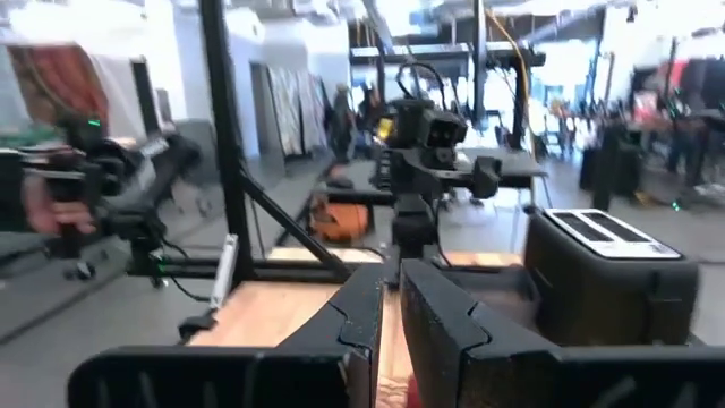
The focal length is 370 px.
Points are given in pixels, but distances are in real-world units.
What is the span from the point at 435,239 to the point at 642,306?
0.353 m

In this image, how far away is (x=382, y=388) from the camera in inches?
18.78

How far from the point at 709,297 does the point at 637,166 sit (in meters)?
1.877

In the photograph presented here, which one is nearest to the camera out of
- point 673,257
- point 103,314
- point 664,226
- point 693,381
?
point 693,381

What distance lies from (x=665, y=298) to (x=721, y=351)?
0.518 m

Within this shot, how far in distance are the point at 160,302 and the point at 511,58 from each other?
2.294 meters

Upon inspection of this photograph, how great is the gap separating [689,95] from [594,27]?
4.608 ft

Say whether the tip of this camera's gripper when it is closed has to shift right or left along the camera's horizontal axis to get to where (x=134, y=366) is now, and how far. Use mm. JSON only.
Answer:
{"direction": "left", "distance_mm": 32}

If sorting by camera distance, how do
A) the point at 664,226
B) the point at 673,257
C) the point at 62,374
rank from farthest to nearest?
the point at 664,226, the point at 62,374, the point at 673,257

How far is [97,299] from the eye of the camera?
2.285 metres

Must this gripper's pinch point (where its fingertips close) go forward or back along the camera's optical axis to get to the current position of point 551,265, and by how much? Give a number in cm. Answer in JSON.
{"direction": "forward", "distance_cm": 44.2}

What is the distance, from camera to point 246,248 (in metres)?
0.776

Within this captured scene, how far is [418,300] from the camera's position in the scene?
0.290ft

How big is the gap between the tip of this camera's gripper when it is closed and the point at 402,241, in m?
0.637

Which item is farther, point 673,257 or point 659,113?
point 659,113

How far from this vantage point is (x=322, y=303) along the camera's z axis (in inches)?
27.58

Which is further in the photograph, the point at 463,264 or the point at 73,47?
the point at 73,47

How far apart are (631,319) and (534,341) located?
50.2 cm

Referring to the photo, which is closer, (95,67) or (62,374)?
(62,374)

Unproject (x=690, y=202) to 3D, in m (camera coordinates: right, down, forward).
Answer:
(3.303, -0.052, 3.634)

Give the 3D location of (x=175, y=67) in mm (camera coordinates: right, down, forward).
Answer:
(-1834, -1394, 3642)

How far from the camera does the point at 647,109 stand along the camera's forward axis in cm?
342.2

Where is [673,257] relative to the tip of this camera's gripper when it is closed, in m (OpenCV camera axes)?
(0.371, 0.043, 0.333)

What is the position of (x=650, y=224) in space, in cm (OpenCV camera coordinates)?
(270.5, 16.2, 338.1)

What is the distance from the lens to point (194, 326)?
628 millimetres

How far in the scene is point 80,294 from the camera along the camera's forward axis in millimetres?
2350

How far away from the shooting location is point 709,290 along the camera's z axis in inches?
90.48
